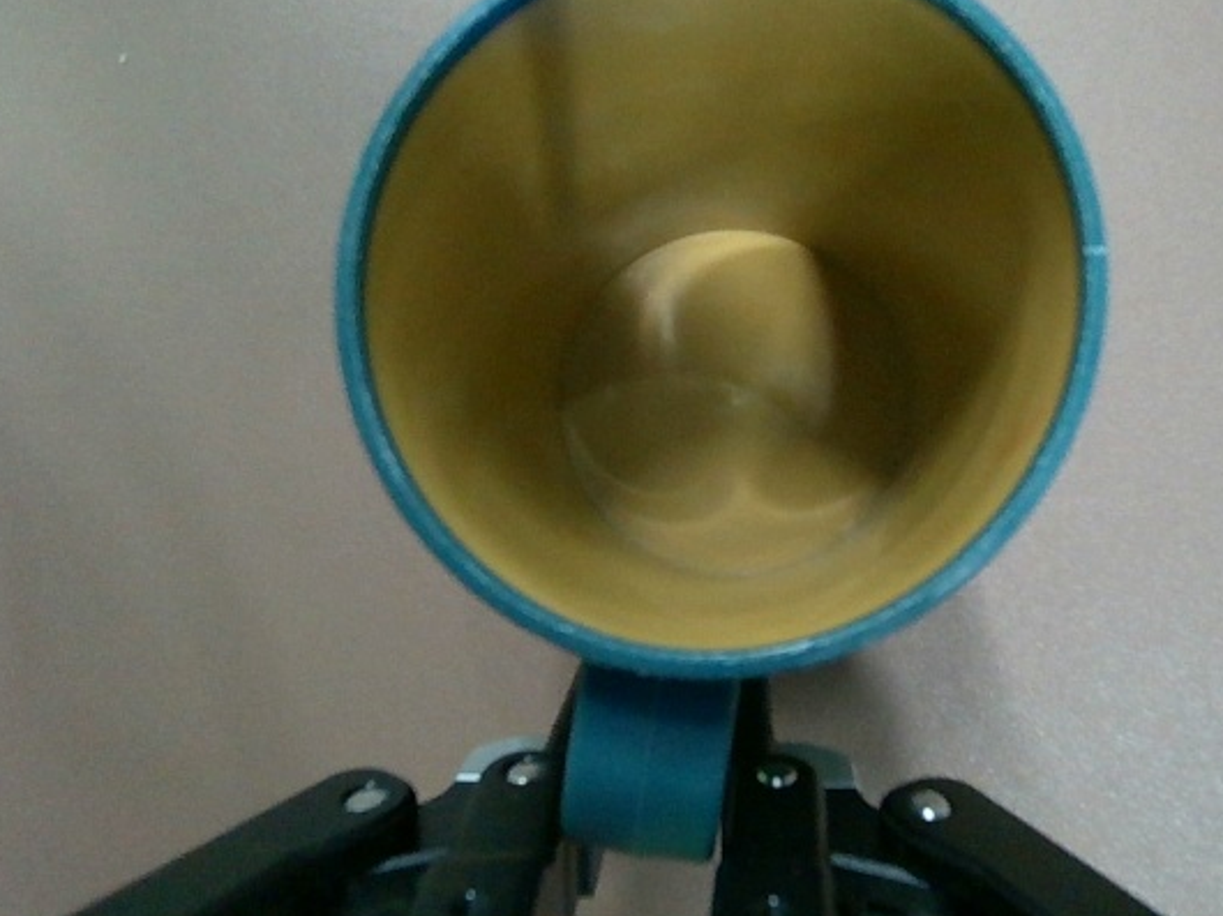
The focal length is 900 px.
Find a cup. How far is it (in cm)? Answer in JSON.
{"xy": [725, 254], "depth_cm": 18.3}
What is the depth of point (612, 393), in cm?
18.1
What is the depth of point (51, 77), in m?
0.232
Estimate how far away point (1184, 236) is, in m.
0.186
